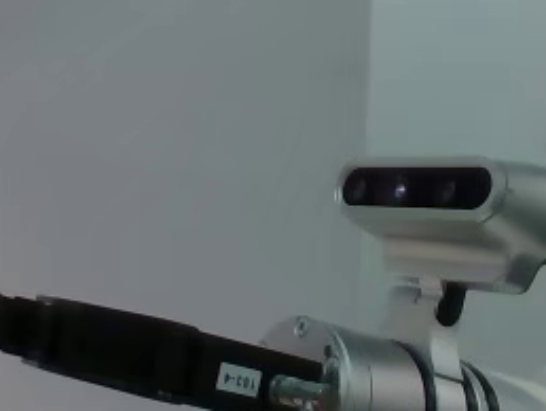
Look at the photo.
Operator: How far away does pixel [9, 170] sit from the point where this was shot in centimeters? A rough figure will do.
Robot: The range from the camera to pixel [9, 170] is 84 cm.
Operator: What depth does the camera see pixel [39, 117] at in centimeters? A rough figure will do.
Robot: The z-distance from the camera to pixel [39, 117] is 85 cm.
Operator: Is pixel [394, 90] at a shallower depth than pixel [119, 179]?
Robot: no
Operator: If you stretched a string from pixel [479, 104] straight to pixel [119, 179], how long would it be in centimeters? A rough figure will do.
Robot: Taking depth into account, pixel [479, 104] and pixel [119, 179] are 173 cm apart.
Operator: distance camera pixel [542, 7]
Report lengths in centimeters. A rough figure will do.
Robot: Pixel [542, 7] lies at roughly 249 cm from the camera.
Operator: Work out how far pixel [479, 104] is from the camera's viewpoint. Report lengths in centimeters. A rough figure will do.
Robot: By my estimate, pixel [479, 104] is 249 cm from the camera.
